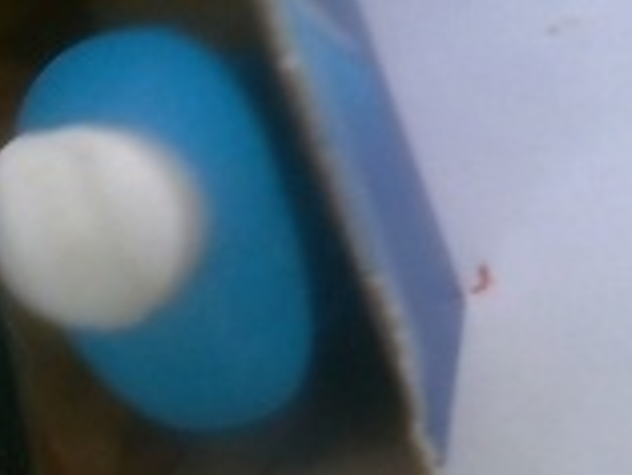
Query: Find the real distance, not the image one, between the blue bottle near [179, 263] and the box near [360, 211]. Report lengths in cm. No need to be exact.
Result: ~4 cm
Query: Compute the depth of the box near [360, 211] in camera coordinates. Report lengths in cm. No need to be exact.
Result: ~17 cm
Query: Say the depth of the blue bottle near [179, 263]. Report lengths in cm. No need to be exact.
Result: ~15 cm
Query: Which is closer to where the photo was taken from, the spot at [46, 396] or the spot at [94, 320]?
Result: the spot at [94, 320]
